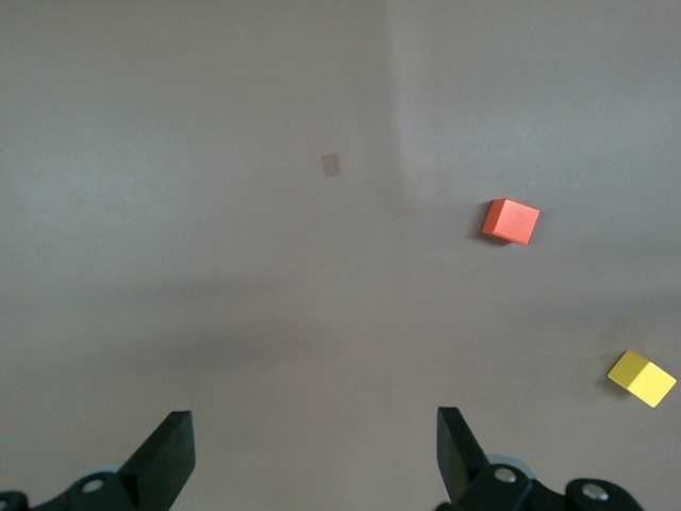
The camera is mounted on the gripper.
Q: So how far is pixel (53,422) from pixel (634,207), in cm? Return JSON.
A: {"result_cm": 92.4}
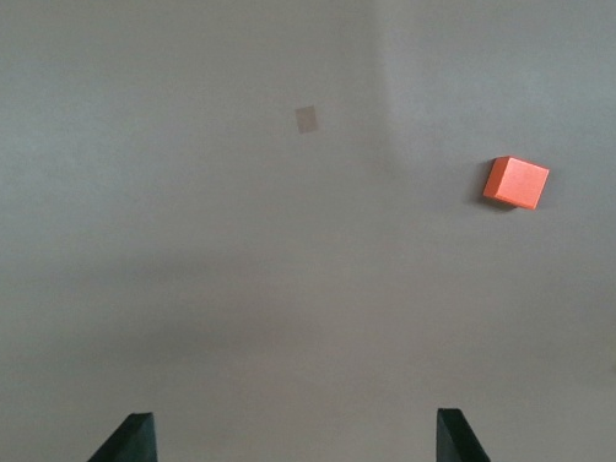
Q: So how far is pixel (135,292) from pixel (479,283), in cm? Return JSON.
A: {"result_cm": 43.7}
